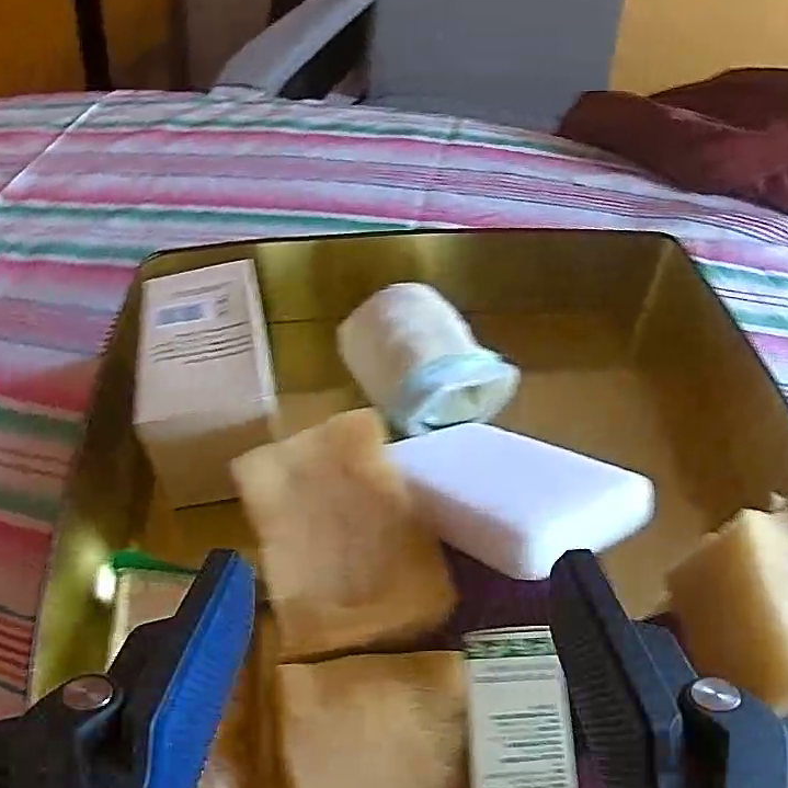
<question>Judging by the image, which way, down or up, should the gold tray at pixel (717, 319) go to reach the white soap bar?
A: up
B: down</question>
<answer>B</answer>
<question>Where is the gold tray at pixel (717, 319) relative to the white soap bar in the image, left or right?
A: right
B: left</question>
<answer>A</answer>
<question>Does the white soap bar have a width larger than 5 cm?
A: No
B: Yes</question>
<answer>B</answer>
